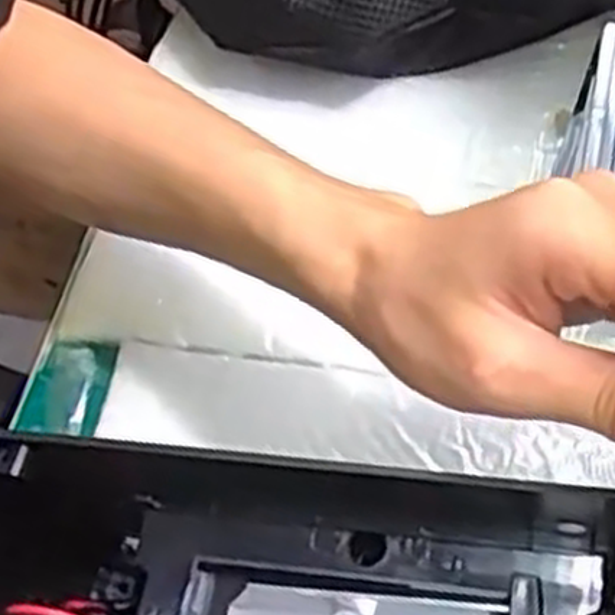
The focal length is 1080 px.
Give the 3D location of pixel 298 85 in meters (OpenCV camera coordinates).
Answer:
(-0.005, -0.108, 0.522)

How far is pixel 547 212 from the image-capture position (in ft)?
0.816

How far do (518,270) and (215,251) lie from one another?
0.134 metres

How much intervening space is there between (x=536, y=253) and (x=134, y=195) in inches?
6.33

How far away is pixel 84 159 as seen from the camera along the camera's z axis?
1.209 ft

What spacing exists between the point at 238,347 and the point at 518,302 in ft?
0.693

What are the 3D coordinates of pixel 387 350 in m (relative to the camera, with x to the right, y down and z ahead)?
(0.021, 0.011, 0.286)

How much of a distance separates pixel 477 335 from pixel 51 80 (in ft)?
0.661

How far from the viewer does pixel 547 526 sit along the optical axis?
0.964 ft

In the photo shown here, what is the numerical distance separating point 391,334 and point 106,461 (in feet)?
0.272

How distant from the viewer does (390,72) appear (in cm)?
50.9

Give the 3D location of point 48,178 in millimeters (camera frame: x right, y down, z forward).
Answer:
(-91, -46, 392)

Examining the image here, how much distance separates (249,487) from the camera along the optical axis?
30.1 cm

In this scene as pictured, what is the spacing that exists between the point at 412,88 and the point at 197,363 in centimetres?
16.6

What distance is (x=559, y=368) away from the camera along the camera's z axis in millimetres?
251

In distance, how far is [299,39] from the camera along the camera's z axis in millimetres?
483

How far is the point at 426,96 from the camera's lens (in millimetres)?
506

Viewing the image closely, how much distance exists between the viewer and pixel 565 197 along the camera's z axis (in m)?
0.249
